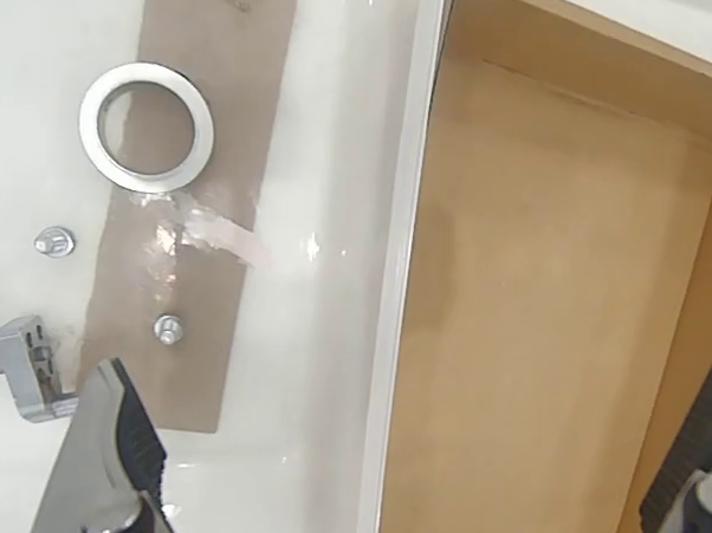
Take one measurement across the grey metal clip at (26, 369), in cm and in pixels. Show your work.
True span ≈ 4.2 cm
Endpoints: (5, 323), (49, 420)
Span in pixels = √((49 - 5)² + (420 - 323)²) = 107 px
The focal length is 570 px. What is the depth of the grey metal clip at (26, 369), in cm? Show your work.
Distance from the camera = focal length · true span / span in pixels = 570 · 4.2 / 107 = 22.4 cm
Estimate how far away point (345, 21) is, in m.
0.252
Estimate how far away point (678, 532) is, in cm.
8.0
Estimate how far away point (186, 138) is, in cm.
23.7
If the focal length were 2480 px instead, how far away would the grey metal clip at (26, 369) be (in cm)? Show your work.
Distance from the camera = focal length · true span / span in pixels = 2480 · 4.2 / 107 = 97.3 cm
